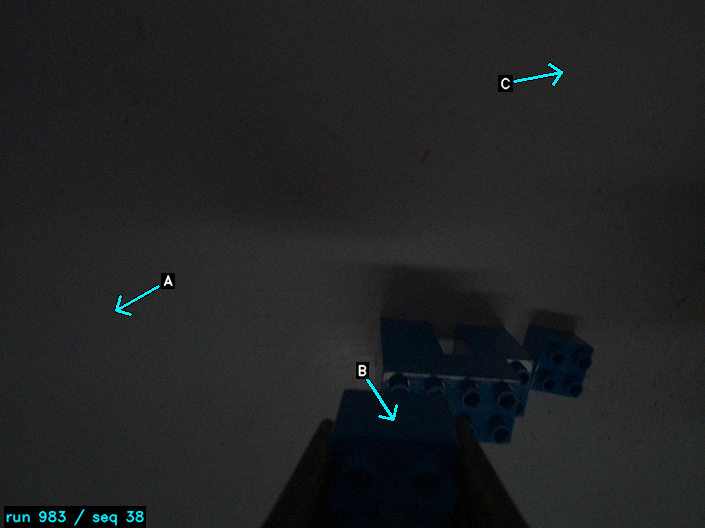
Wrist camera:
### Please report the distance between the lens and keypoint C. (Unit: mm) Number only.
158

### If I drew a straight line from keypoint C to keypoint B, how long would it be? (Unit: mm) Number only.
186

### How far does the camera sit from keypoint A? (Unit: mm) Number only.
202

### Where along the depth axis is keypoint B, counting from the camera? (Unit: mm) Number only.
84

